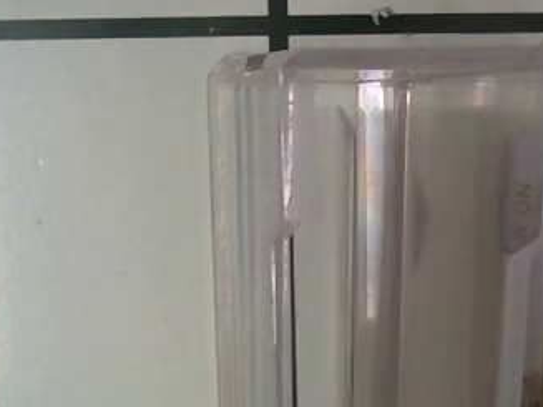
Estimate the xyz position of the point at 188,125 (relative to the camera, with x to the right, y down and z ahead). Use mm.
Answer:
(-17, -16, 138)

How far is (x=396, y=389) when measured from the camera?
0.141 meters

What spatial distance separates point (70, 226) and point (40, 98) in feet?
0.089

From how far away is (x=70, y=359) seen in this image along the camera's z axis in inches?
5.86

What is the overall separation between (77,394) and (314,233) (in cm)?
6.5

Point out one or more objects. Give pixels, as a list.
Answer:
- clear tray [253, 258]

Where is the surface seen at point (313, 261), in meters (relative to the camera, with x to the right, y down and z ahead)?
(0.009, 0.013, 0.141)

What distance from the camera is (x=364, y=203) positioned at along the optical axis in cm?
13.7

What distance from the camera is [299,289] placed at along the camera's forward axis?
0.466 ft

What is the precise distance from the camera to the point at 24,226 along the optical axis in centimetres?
14.5

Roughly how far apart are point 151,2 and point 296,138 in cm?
3.9

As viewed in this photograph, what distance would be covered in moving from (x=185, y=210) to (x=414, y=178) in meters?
0.049

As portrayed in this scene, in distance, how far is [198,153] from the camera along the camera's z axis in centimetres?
13.9

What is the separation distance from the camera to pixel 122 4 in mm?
136

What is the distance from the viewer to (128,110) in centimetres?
13.9
